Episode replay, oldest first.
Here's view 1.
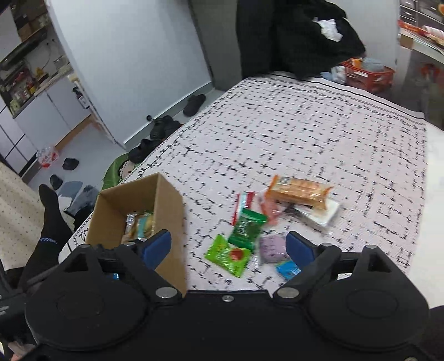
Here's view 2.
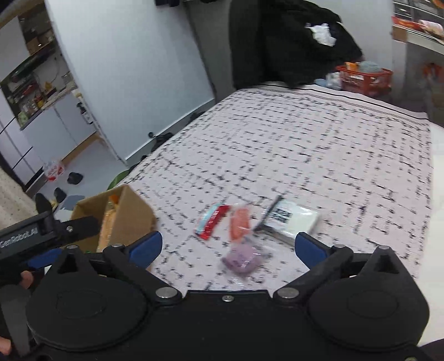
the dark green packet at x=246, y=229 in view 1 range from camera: 30.4 centimeters.
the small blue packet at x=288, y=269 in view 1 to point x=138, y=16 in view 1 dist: 154.5 centimeters.
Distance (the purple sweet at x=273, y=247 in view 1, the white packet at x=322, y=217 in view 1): 8.8 centimeters.
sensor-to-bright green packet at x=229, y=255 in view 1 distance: 29.2 centimeters.
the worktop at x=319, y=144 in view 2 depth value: 37.6 centimeters.
